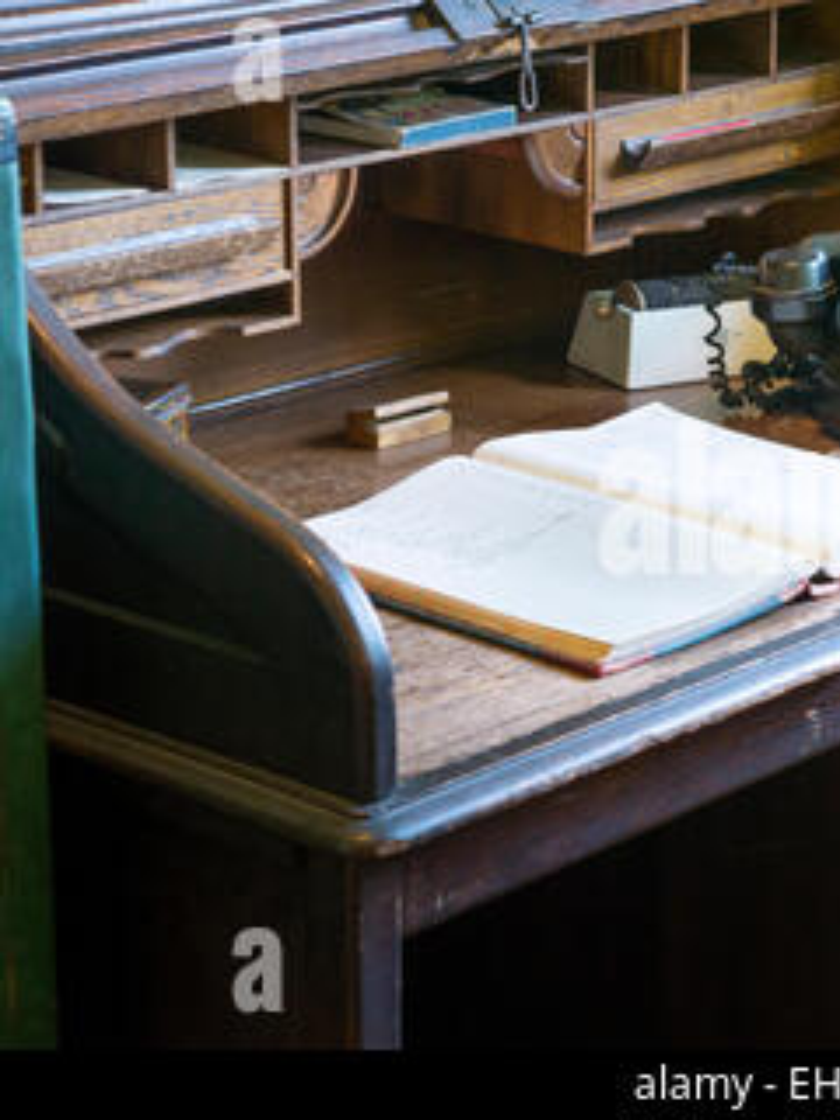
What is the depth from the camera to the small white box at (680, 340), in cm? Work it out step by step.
Edge pixels: (570, 335), (772, 355)
Real size across the view ≈ 14.9 cm
Size in the image = √((772 - 570)² + (355 - 335)²) = 203 px
Focal length ≈ 4440 px
Depth = focal length · real size / size in the image = 4440 · 14.9 / 203 = 325.9 cm
